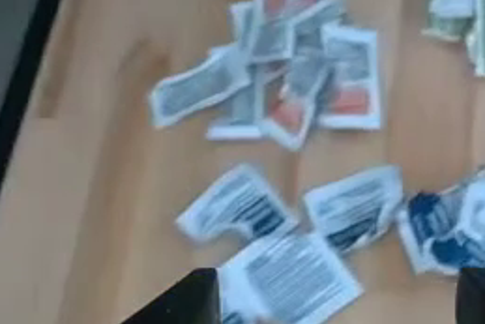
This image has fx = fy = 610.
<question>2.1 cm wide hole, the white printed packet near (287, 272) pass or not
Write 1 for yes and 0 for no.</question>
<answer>0</answer>
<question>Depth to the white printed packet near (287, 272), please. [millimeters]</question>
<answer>296 mm.</answer>
